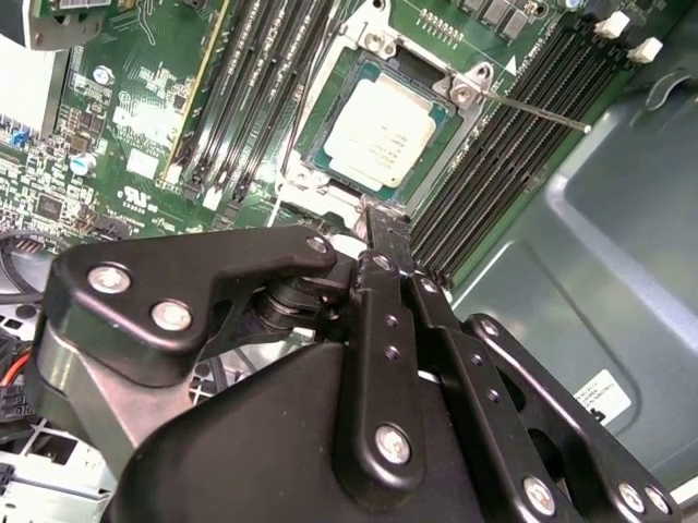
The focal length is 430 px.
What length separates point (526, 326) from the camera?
0.20 m

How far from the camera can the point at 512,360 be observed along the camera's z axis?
111mm

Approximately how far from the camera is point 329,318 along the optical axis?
4.56 inches

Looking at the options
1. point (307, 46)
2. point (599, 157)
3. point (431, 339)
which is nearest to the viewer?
point (431, 339)

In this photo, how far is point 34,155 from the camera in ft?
0.68

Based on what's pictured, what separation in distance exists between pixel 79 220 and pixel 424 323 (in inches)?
7.94

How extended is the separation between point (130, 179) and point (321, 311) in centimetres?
15.3

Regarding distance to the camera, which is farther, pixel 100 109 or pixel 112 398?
pixel 100 109

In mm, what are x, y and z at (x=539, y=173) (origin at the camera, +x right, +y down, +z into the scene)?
(99, -44, 221)

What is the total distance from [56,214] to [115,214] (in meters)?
0.03

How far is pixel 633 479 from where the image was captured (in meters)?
0.09

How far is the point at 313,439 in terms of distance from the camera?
6.6cm

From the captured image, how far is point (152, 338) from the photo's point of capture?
64 mm

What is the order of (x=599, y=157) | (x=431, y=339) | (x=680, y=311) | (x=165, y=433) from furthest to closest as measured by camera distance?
(x=599, y=157) > (x=680, y=311) > (x=431, y=339) > (x=165, y=433)

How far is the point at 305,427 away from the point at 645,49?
202 millimetres

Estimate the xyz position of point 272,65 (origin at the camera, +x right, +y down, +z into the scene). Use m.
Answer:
(-0.033, -0.085, 0.188)

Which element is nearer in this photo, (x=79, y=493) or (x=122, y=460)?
(x=122, y=460)

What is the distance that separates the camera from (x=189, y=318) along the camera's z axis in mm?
70

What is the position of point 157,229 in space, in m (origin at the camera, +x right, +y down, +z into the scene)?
(-0.102, -0.016, 0.231)

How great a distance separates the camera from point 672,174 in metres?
0.17

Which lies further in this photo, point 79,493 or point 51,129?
point 79,493

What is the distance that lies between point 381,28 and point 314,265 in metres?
0.13

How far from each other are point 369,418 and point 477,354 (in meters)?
0.04
